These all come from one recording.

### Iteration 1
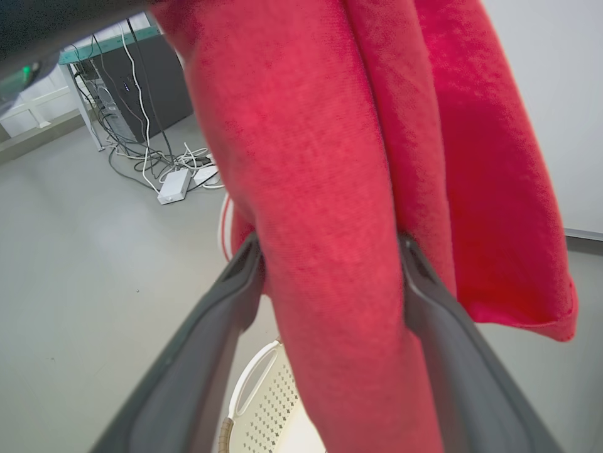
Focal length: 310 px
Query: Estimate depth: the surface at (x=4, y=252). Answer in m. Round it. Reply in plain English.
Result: The image puts the surface at (x=4, y=252) at a depth of 1.2 m.
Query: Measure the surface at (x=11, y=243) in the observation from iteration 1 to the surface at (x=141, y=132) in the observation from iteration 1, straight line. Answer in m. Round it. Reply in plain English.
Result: The surface at (x=11, y=243) in the observation from iteration 1 and the surface at (x=141, y=132) in the observation from iteration 1 sit about 0.8 m from each other.

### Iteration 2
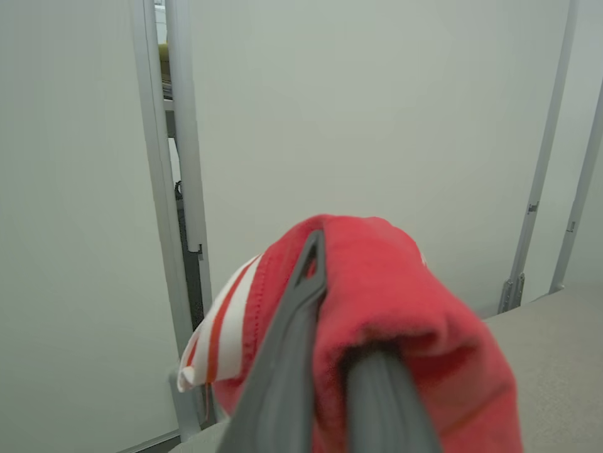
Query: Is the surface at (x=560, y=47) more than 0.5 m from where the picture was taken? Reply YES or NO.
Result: YES

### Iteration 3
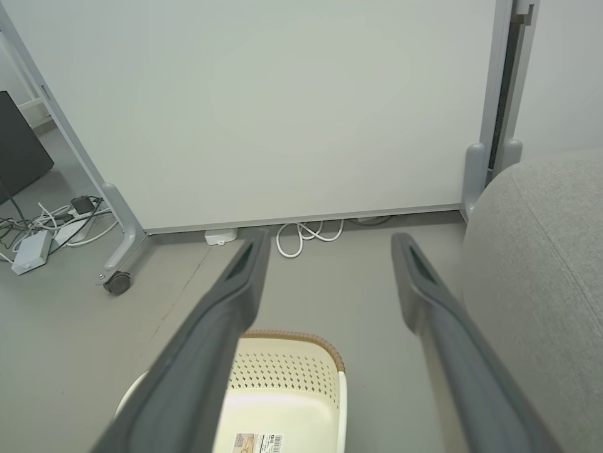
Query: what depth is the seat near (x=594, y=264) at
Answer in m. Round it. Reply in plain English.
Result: From the lens, the seat near (x=594, y=264) is about 0.2 m away.

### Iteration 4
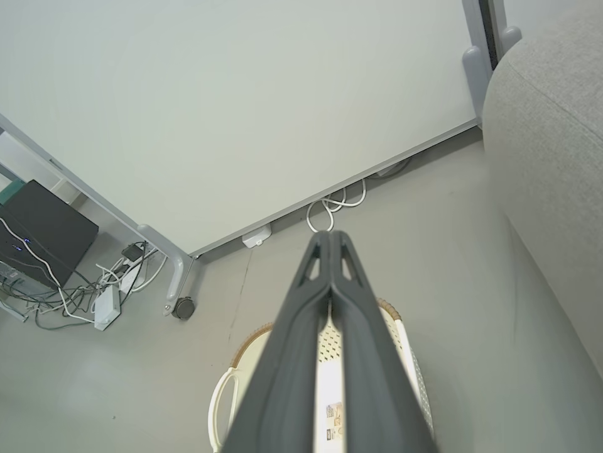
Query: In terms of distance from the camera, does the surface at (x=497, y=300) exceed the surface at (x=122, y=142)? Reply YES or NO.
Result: NO
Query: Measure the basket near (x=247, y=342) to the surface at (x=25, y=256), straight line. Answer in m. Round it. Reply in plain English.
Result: The straight-line distance between the basket near (x=247, y=342) and the surface at (x=25, y=256) is 1.7 m.
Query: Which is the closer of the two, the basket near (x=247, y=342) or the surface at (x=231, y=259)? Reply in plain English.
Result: Looking at the basket near (x=247, y=342) and the surface at (x=231, y=259), what sits nearer the lens is the basket near (x=247, y=342).
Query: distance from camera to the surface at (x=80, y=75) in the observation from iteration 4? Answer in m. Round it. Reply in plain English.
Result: The camera's distance to the surface at (x=80, y=75) in the observation from iteration 4 comes out to 0.7 m.
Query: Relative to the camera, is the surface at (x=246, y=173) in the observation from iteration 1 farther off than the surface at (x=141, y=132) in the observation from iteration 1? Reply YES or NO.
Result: NO
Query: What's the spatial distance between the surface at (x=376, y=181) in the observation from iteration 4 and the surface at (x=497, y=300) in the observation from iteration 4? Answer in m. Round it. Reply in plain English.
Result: The estimated distance from the surface at (x=497, y=300) in the observation from iteration 4 to the surface at (x=376, y=181) in the observation from iteration 4 is 0.5 m.
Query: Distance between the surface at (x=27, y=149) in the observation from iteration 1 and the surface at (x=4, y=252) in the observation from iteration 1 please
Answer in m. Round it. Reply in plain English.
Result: A string stretched from the surface at (x=27, y=149) in the observation from iteration 1 to the surface at (x=4, y=252) in the observation from iteration 1 would measure 1.3 m.
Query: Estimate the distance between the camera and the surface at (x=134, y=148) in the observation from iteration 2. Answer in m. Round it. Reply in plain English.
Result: From the lens, the surface at (x=134, y=148) in the observation from iteration 2 is about 0.5 m away.
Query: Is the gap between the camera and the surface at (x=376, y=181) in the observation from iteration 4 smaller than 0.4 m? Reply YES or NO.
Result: NO
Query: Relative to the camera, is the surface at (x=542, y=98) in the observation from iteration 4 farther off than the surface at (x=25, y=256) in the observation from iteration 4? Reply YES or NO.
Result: NO
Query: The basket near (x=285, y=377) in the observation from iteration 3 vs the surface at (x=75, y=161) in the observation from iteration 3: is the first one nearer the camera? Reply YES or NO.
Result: YES
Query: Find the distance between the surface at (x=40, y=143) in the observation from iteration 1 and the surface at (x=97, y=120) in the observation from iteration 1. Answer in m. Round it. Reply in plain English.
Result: The distance of the surface at (x=40, y=143) in the observation from iteration 1 from the surface at (x=97, y=120) in the observation from iteration 1 is about 0.7 m.
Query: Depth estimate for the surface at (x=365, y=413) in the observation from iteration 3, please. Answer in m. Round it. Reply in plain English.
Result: From the lens, the surface at (x=365, y=413) in the observation from iteration 3 is about 0.5 m away.
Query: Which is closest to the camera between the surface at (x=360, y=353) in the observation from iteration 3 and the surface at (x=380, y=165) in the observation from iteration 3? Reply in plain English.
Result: Between the surface at (x=360, y=353) in the observation from iteration 3 and the surface at (x=380, y=165) in the observation from iteration 3, the one that comes first in depth is the surface at (x=360, y=353) in the observation from iteration 3.
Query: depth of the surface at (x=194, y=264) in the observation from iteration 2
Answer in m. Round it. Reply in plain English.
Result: The z-distance from the camera to the surface at (x=194, y=264) in the observation from iteration 2 is 0.6 m.
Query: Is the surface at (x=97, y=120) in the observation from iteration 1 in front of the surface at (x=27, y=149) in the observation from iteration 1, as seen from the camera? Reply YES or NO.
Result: YES
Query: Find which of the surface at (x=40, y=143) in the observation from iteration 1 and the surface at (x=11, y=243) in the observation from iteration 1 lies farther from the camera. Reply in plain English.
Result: Between the surface at (x=11, y=243) in the observation from iteration 1 and the surface at (x=40, y=143) in the observation from iteration 1, the one that lies farther from the camera is the surface at (x=40, y=143) in the observation from iteration 1.
